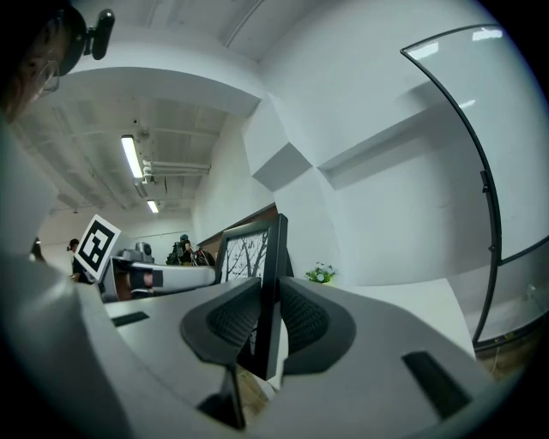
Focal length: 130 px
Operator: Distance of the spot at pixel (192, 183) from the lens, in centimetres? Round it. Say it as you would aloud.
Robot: Three hundred thirty-seven centimetres.
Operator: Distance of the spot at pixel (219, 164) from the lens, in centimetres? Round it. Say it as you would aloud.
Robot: Two hundred fourteen centimetres.
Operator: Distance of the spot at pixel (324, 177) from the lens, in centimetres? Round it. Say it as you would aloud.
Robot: Eighty centimetres.
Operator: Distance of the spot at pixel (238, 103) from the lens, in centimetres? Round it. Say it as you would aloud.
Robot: Eighty centimetres.
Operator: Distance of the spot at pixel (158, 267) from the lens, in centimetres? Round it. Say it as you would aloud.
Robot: Ten centimetres.
